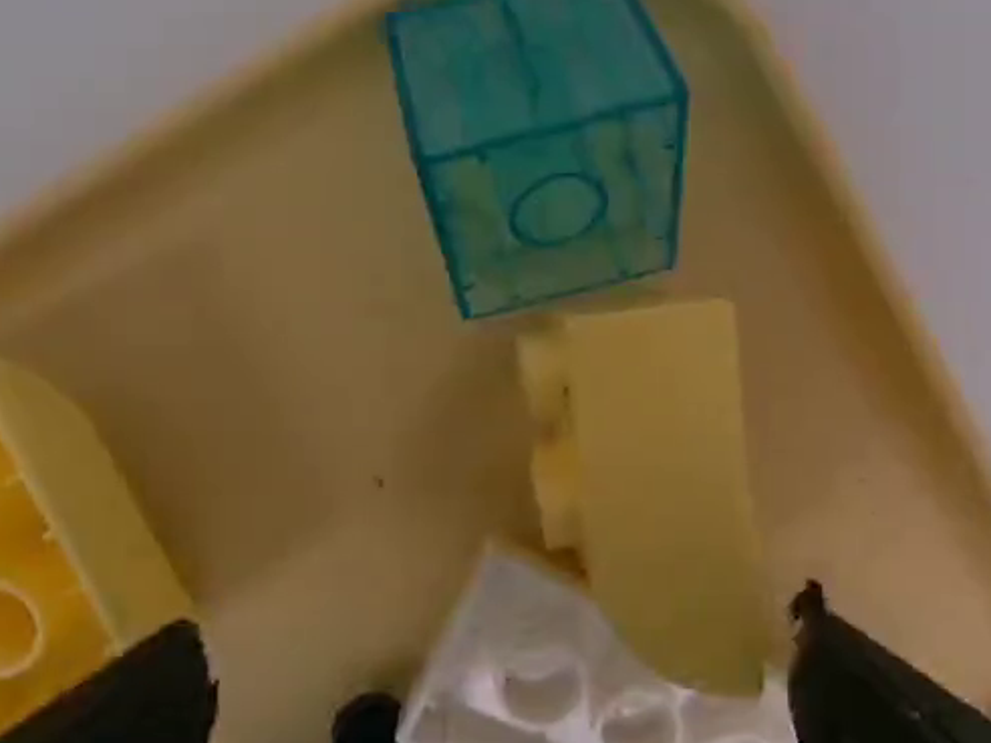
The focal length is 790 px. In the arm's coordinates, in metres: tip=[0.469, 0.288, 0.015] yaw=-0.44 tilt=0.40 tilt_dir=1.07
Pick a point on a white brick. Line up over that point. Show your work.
White brick: pixel (542, 691)
Where the gripper would land: (499, 605)
Error right in the image ≈ 0.006 m
Error up in the image ≈ -0.013 m
Image right, in the arm's axes = (cos(yaw), sin(yaw)) = (cos(-0.44), sin(-0.44)) = (0.905, -0.426)
Image up, in the arm's axes = (-sin(yaw), cos(yaw)) = (0.426, 0.905)
Move = error right · image right + error up · image up = 0.006 · (0.905, -0.426) + (-0.013) · (0.426, 0.905) = (0.000, -0.014) m
New position = tip + move = (0.469, 0.288) + (0.000, -0.014) = (0.469, 0.274) m
Length of the move = √(0.000² + (-0.014)²) = 0.014 m
Lined up already (within 0.02 m)? 0.014 < 0.02, so yes
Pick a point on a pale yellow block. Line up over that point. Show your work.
Pale yellow block: pixel (667, 468)
Where the gripper would land: (499, 605)
Error right in the image ≈ 0.020 m
Error up in the image ≈ 0.024 m
Image right, in the arm's axes = (cos(yaw), sin(yaw)) = (cos(-0.44), sin(-0.44)) = (0.905, -0.426)
Image up, in the arm's axes = (-sin(yaw), cos(yaw)) = (0.426, 0.905)
Move = error right · image right + error up · image up = 0.020 · (0.905, -0.426) + 0.024 · (0.426, 0.905) = (0.028, 0.013) m
New position = tip + move = (0.469, 0.288) + (0.028, 0.013) = (0.497, 0.301) m
Length of the move = √(0.028² + 0.013²) = 0.031 m
Lined up already (within 0.02 m)? 0.031 ≥ 0.02, so no
